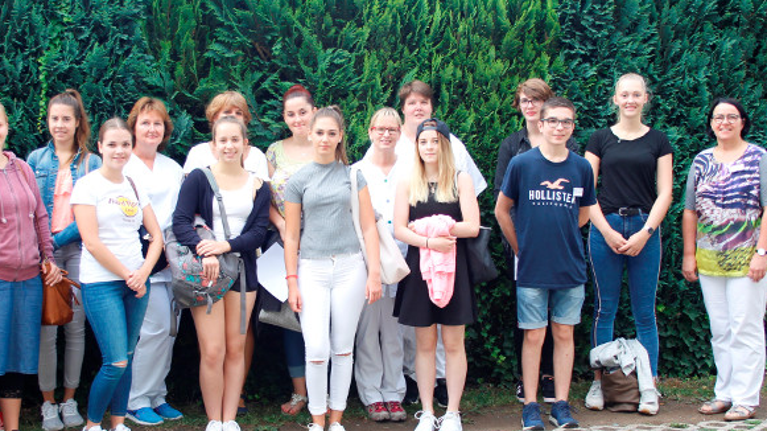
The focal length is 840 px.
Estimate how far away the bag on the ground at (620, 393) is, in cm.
563.7
